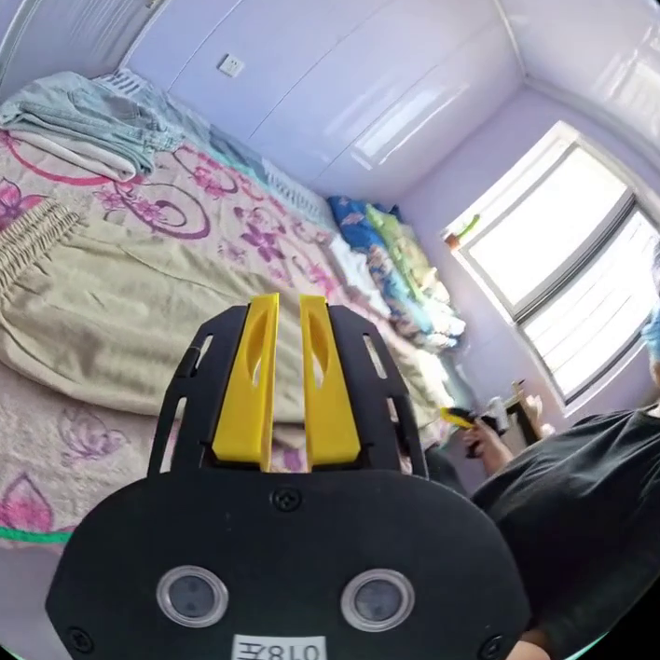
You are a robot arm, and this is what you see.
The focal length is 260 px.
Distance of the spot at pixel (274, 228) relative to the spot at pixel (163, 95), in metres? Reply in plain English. It comes to 1.54 metres.
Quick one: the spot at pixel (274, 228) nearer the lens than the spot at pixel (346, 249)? yes
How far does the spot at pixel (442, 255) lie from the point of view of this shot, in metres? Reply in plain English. Estimated at 2.73 metres.
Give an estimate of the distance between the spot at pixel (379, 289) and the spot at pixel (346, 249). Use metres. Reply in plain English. approx 0.40 metres
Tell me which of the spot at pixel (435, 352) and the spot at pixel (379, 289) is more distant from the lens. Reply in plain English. I'd go with the spot at pixel (435, 352).
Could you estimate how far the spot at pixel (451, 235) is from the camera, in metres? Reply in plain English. Close to 2.78 metres.
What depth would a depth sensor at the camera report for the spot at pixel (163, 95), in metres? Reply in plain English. Around 1.16 metres.
